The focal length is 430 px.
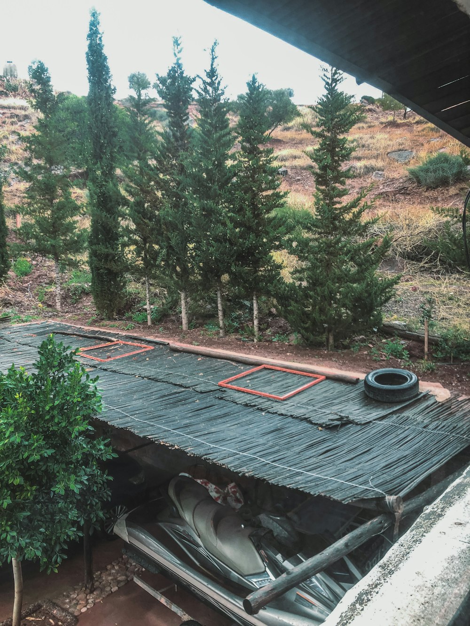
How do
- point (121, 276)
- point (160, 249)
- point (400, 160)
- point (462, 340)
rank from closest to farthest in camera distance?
point (462, 340) → point (160, 249) → point (121, 276) → point (400, 160)

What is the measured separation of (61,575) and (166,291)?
32.8 ft

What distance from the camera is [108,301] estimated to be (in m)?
14.7

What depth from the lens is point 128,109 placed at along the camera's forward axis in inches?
702

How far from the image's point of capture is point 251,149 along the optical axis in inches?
400

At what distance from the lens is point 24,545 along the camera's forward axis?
12.8 feet

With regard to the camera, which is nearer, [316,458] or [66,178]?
[316,458]

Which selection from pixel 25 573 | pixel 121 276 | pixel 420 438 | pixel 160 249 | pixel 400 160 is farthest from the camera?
pixel 400 160

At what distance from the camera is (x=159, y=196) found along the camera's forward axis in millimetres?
12570

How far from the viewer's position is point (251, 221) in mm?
9922

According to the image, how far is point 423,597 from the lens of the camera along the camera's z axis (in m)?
1.55

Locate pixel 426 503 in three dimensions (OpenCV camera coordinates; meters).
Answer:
(1.69, 1.68, 3.83)

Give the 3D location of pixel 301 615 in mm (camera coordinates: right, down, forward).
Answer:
(543, 2495, 3578)

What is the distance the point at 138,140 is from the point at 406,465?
13545 millimetres

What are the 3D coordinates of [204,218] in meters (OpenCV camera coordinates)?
(-0.75, -2.33, 10.66)

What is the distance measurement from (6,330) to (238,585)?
905 centimetres

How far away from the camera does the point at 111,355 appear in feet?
26.2

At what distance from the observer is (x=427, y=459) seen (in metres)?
3.83

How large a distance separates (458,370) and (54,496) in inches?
312

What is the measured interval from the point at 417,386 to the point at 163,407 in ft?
10.3

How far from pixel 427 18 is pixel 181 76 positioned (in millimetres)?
12104

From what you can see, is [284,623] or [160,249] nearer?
[284,623]

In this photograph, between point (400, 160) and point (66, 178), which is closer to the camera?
point (66, 178)
